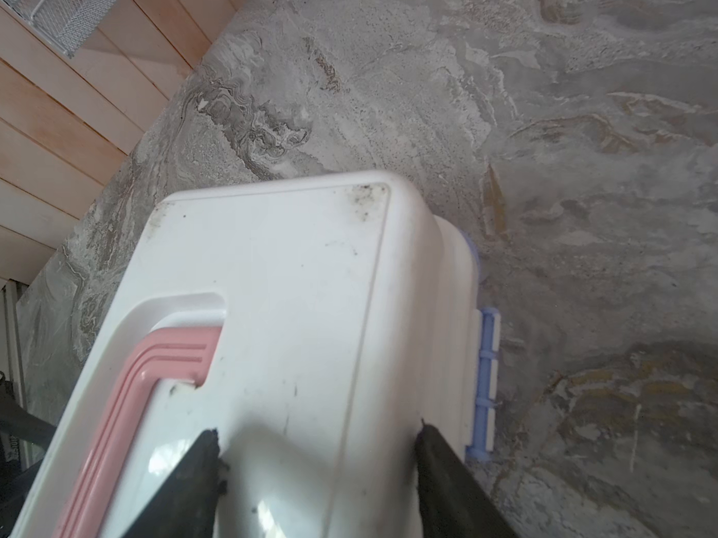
| the point at 623,363 vs the point at 360,322 nearer | point at 360,322 |
| the point at 678,180 distance from viewpoint (metres) | 0.198 |
| depth of the point at 693,414 (metres) | 0.165 |
| front-most of the point at 411,101, the point at 559,175 | point at 559,175 |
| the point at 268,169 observed depth (metres) | 0.335 |
